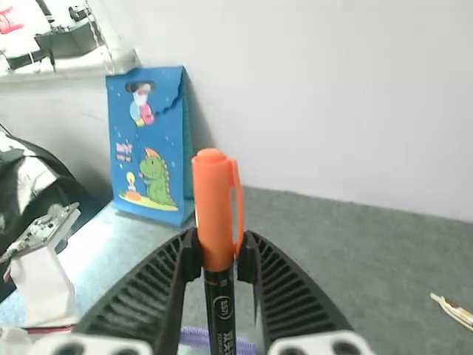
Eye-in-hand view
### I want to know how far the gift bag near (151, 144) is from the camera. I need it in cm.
That's 60.0 cm.

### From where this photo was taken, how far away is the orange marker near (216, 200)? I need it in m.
The orange marker near (216, 200) sits about 0.110 m away.

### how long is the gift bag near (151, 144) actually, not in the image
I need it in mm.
275 mm, roughly.

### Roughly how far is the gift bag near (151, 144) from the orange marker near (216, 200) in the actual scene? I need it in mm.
approx 519 mm

